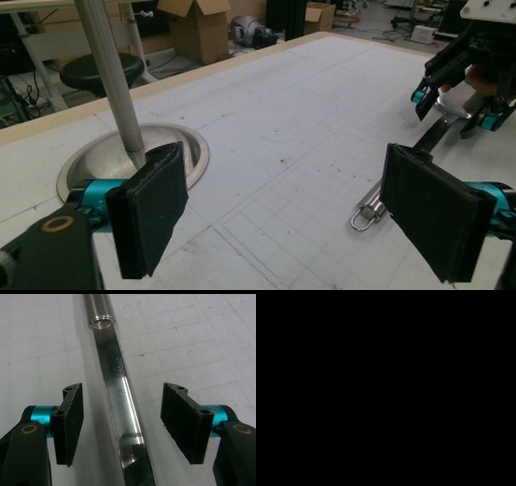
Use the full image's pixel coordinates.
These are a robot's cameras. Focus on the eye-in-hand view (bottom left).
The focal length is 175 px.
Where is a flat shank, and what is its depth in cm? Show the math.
Location: (115, 385)
Endpoints: (110, 409), (134, 404)
Apparent size = sqrt((134 - 110)^2 + (409 - 404)^2) = 25 px
Actual size ≈ 1.7 cm
Distance from the camera = focal length * actual size / apparent size = 175 * 1.7 / 25 = 11.9 cm
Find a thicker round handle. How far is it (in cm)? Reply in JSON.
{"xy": [101, 310], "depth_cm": 14.9}
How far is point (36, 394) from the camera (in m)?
0.132
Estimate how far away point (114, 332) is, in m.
0.144
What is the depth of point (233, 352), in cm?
13.6
